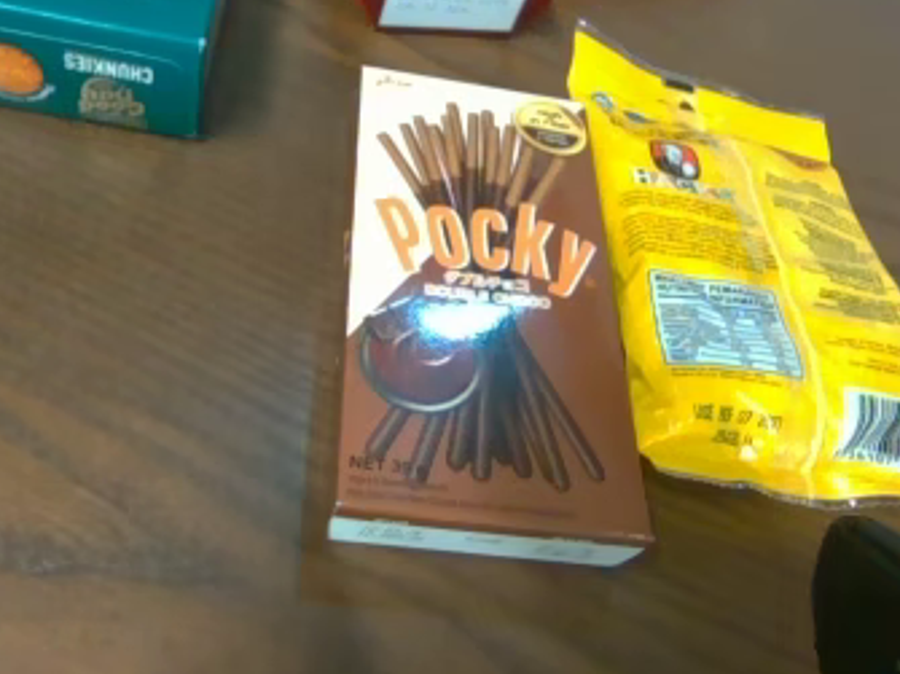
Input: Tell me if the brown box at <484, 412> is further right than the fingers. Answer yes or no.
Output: Yes
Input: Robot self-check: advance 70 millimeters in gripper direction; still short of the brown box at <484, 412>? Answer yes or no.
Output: Yes
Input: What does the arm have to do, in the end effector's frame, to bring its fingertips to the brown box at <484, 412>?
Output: 25 millimeters right, 50 millimeters down and 109 millimeters forward
